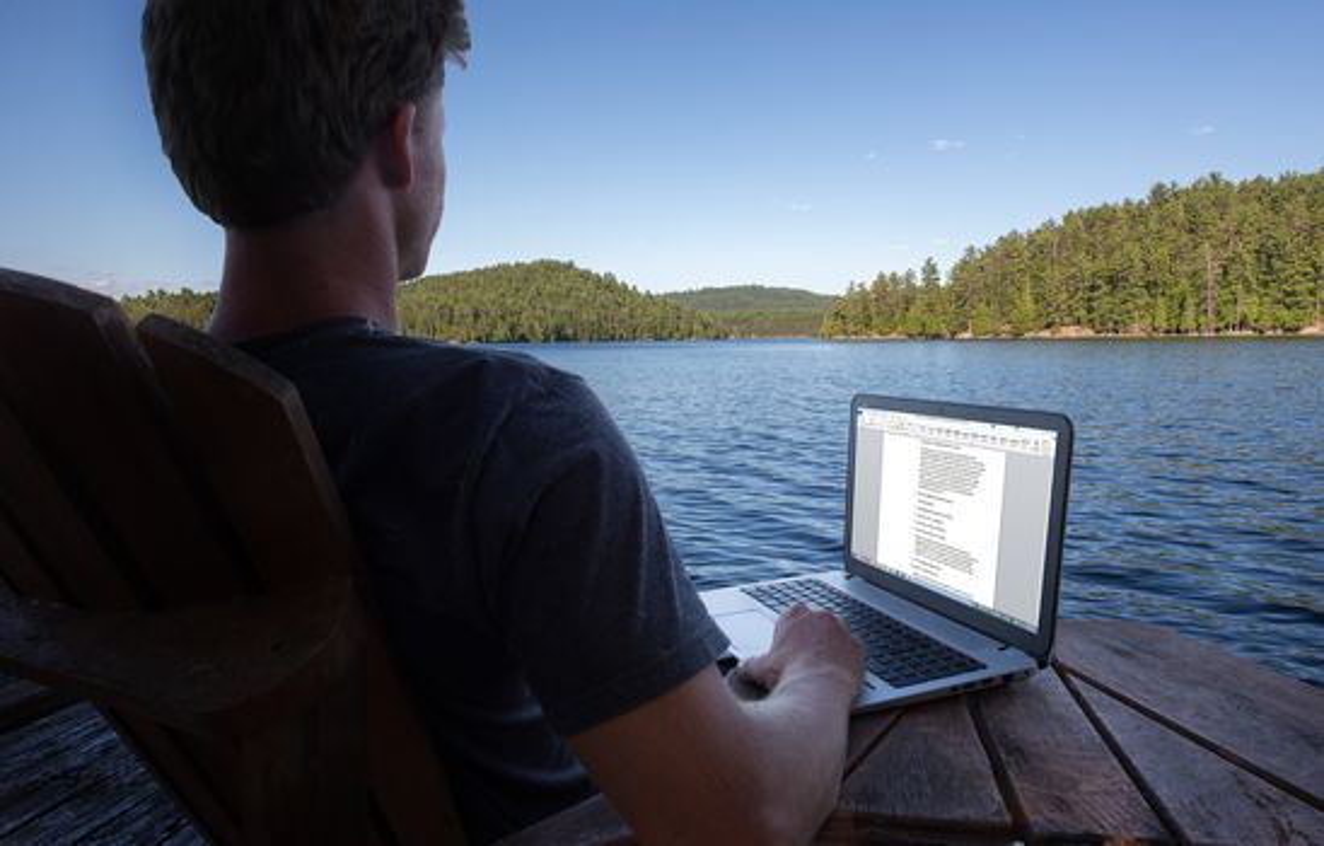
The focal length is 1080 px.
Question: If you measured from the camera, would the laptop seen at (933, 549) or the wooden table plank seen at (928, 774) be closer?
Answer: The wooden table plank

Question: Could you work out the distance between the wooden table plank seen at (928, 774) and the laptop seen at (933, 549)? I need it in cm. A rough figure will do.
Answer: Approx. 39cm

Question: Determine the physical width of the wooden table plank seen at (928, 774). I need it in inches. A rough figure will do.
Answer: Approx. 5in

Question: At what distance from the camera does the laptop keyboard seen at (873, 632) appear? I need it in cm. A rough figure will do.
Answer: Approx. 116cm

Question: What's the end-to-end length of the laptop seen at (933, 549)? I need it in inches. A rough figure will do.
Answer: Approx. 17in

